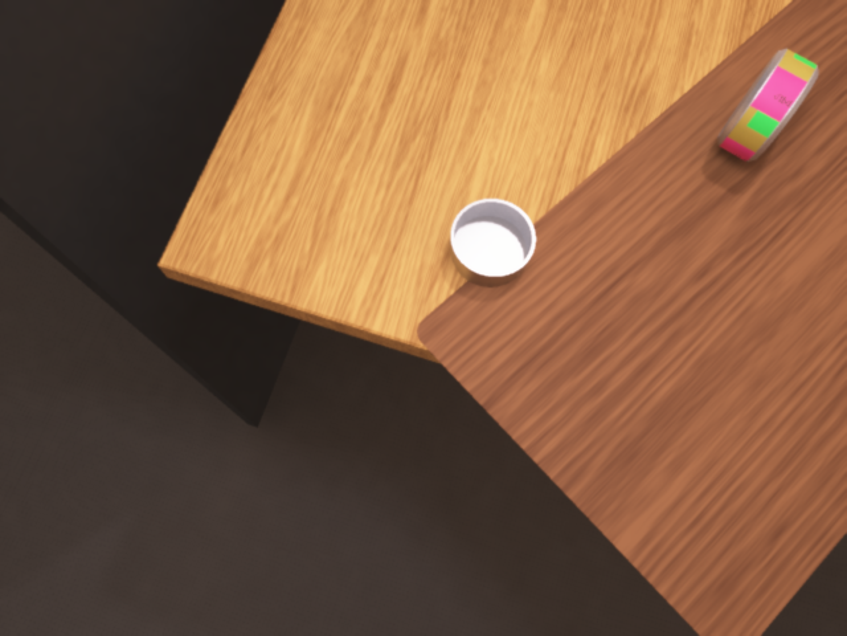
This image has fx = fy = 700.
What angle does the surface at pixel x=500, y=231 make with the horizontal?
0 deg.
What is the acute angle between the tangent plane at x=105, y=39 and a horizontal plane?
90 deg.
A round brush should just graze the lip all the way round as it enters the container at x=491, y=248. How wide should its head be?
61 millimetres.
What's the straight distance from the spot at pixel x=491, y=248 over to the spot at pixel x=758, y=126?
224 millimetres.
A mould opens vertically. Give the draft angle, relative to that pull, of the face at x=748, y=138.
9 deg.
